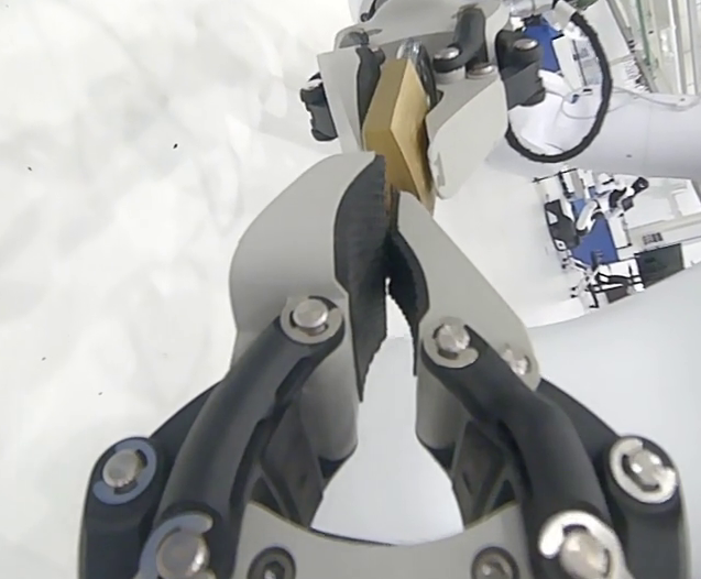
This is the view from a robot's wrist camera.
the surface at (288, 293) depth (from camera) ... 0.095 meters
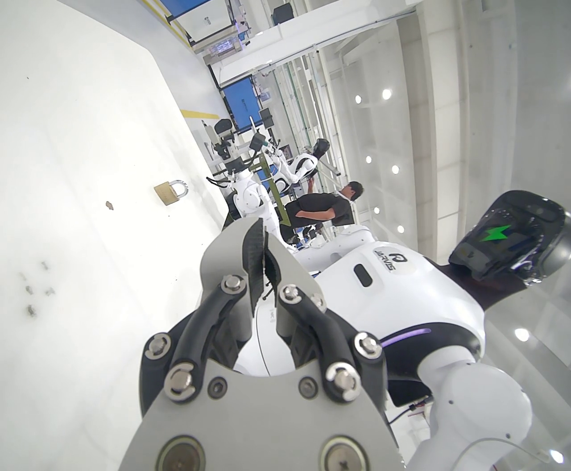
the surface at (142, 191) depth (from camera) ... 0.398 meters
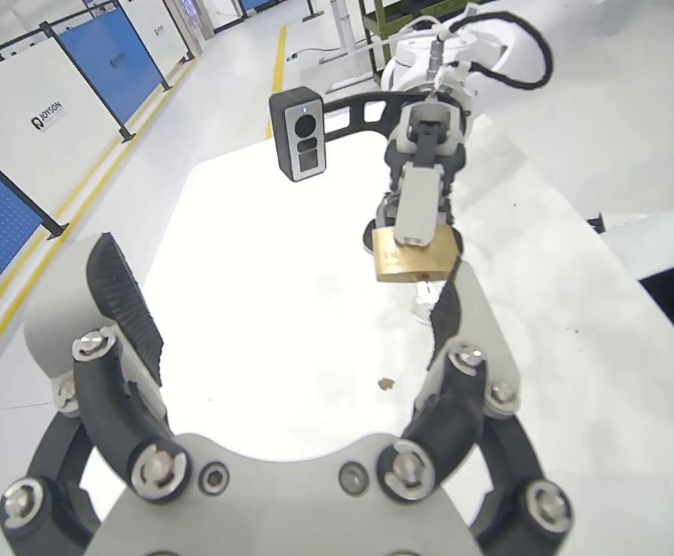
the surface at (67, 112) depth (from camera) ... 2.295 meters
